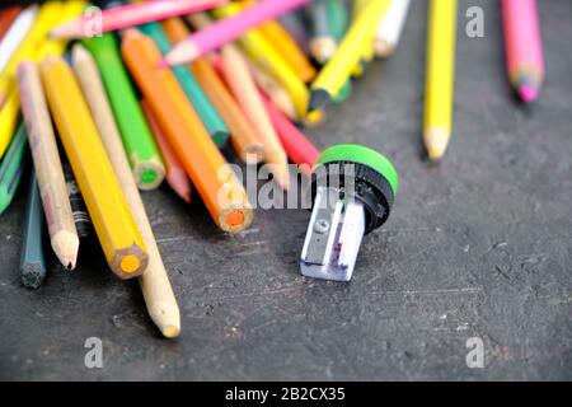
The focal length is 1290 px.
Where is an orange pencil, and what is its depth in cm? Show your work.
Position in the image: (187, 132)
Endpoints: (126, 31), (243, 229)
Span in the image = sqrt((243 - 126)^2 + (229 - 31)^2) = 230 px
Actual span ≈ 6.8 cm
Depth = focal length * actual span / span in the image = 1290 * 6.8 / 230 = 38.1 cm
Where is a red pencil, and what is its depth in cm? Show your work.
Position in the image: (292, 139)
Endpoints: (261, 92), (310, 172)
Span in the image = sqrt((310 - 261)^2 + (172 - 92)^2) = 94 px
Actual span ≈ 2.9 cm
Depth = focal length * actual span / span in the image = 1290 * 2.9 / 94 = 39.8 cm
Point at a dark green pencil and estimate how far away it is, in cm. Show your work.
Position in the image: (191, 88)
Endpoints: (149, 23), (225, 143)
Span in the image = sqrt((225 - 149)^2 + (143 - 23)^2) = 142 px
Actual span ≈ 4.4 cm
Depth = focal length * actual span / span in the image = 1290 * 4.4 / 142 = 40.0 cm
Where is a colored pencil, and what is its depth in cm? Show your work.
Position in the image: (129, 187)
Endpoints: (78, 45), (174, 335)
Span in the image = sqrt((174 - 78)^2 + (335 - 45)^2) = 305 px
Actual span ≈ 8.6 cm
Depth = focal length * actual span / span in the image = 1290 * 8.6 / 305 = 36.4 cm
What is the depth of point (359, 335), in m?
0.340
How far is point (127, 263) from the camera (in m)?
0.336
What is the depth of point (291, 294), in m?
0.351
